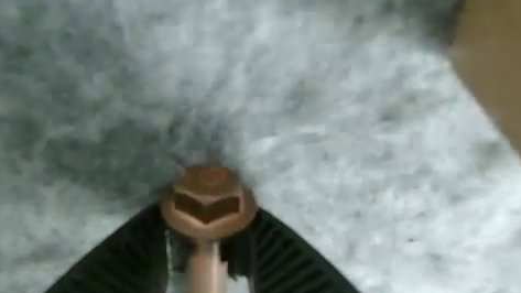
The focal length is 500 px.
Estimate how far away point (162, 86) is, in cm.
9.6
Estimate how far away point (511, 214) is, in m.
0.124
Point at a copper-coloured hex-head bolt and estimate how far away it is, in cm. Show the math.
Position in the image: (209, 207)
Edge pixels: (177, 182), (243, 229)
Span in the image = √((243 - 177)² + (229 - 182)²) = 81 px
Real span ≈ 1.7 cm
Distance from the camera = focal length · real span / span in the image = 500 · 1.7 / 81 = 10.5 cm
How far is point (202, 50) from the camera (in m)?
0.093
